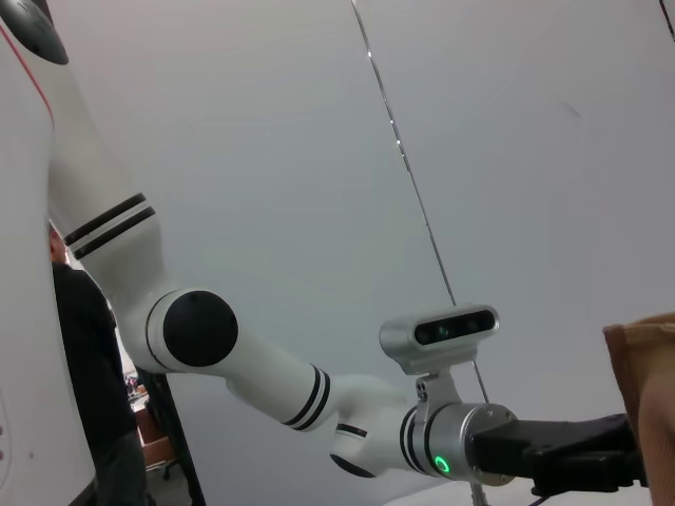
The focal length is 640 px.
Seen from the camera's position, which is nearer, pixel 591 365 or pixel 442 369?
pixel 442 369

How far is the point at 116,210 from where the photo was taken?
52.2 centimetres

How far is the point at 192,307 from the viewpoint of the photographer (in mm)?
516

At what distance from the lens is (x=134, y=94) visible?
2.886 ft

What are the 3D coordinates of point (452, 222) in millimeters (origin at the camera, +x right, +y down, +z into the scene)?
(152, -44, 900)

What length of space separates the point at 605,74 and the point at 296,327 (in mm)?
565

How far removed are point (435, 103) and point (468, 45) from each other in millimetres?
96

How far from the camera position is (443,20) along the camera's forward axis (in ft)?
2.99

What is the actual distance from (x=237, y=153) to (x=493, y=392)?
1.594 feet

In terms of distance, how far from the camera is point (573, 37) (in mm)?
917

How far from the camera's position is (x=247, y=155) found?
2.903ft

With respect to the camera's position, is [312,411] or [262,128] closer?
[312,411]

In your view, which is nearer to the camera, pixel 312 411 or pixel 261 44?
pixel 312 411

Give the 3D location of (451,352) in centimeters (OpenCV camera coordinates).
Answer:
(9.0, 8.3, 54.0)

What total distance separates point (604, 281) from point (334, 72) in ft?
1.58

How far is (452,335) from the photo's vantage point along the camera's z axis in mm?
532

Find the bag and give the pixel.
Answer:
(645, 369)

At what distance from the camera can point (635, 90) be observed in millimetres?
916
